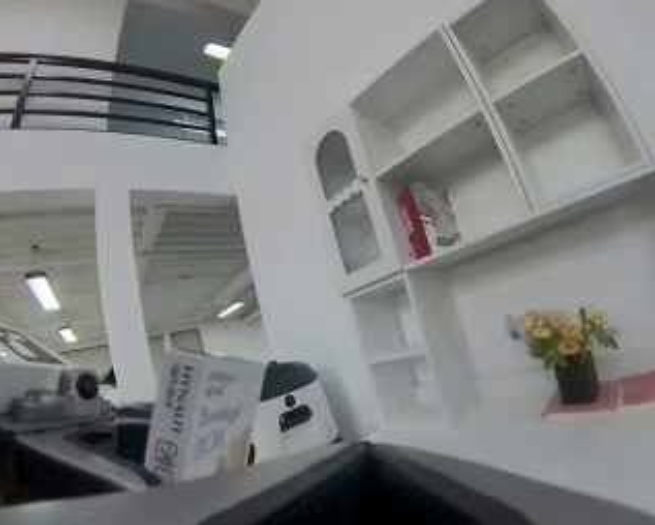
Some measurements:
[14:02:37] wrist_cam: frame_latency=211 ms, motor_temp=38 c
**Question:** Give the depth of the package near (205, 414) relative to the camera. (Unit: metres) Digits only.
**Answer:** 0.13

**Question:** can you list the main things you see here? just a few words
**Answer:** shelves, books, potted flowers, a white box, a railing, ceiling lights

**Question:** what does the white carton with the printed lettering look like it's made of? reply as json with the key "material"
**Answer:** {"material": "cardboard"}

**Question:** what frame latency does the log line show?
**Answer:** the log line shows a frame latency of 211 ms.

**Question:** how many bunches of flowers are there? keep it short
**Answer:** just one

